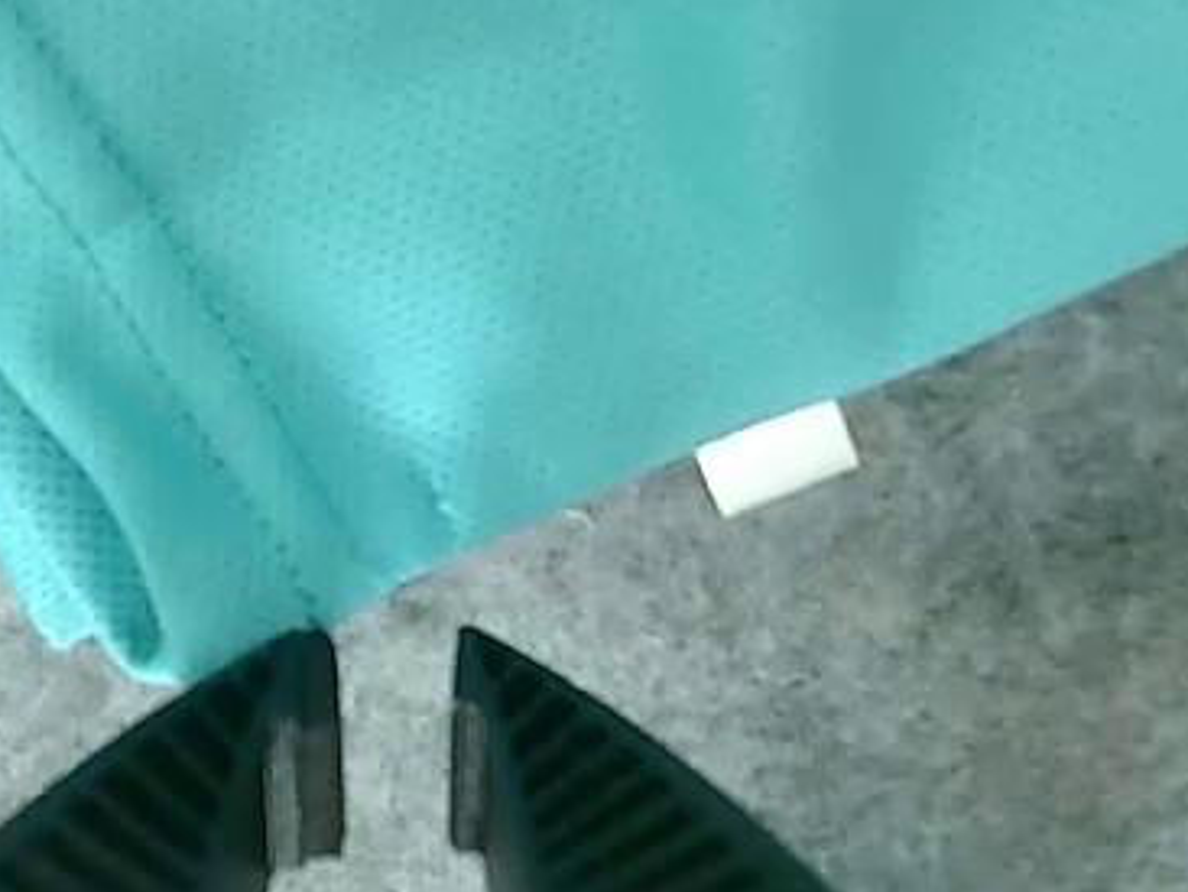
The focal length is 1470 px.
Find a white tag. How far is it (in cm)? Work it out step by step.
Location: (777, 458)
Opposite edges: (704, 487), (850, 431)
Size in pixels = sqrt((850 - 704)**2 + (487 - 431)**2) = 156 px
True size ~ 1.4 cm
Depth = focal length * true size / size in pixels = 1470 * 1.4 / 156 = 13.2 cm
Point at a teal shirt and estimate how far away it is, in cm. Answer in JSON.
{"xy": [465, 72], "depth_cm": 12.2}
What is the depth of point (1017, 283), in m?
0.131
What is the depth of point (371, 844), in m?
0.158
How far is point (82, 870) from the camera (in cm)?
9.6
